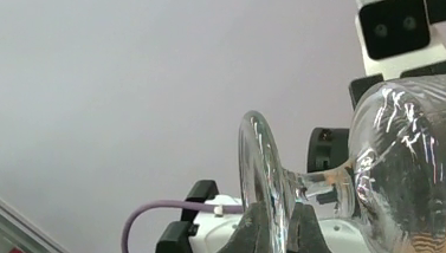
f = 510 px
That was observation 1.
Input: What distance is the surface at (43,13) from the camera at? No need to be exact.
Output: Approximately 81 centimetres.
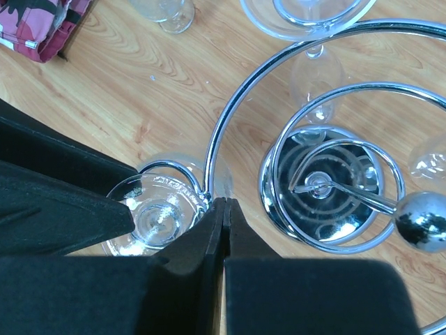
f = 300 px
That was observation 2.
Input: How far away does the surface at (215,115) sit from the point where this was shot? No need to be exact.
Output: Approximately 40 centimetres.
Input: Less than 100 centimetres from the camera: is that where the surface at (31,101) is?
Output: Yes.
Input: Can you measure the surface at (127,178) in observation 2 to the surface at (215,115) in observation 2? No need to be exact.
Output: Approximately 26 centimetres.
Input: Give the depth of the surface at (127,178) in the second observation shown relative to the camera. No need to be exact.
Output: Approximately 15 centimetres.
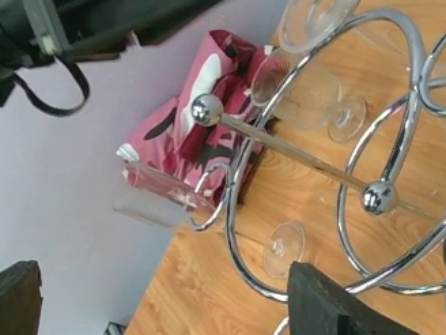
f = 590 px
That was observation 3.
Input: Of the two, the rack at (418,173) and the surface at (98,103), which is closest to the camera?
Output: The rack at (418,173).
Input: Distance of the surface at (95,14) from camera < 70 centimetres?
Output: Yes.
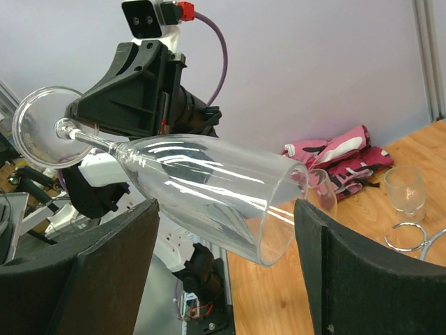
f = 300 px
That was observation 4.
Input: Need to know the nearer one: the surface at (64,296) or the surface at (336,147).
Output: The surface at (64,296).
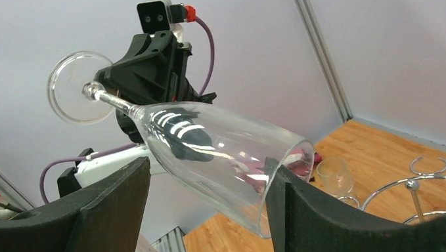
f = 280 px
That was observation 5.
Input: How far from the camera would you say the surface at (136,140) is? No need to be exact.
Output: Approximately 46 centimetres.
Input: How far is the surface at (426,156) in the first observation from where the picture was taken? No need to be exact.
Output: Approximately 13 centimetres.
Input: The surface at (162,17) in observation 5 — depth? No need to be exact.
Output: Approximately 37 centimetres.
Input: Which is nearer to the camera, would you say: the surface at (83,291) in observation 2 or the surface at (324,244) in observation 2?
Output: The surface at (83,291) in observation 2.
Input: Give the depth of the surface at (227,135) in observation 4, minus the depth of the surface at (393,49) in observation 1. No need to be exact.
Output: 55 centimetres.
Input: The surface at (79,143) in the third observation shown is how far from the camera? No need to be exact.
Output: Approximately 88 centimetres.
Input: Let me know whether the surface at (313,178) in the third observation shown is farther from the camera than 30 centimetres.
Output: Yes.
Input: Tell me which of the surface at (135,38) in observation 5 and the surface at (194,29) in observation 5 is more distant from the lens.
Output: The surface at (194,29) in observation 5.
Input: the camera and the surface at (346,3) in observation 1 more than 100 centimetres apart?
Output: No.
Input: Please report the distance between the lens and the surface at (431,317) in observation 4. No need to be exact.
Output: Approximately 5 centimetres.
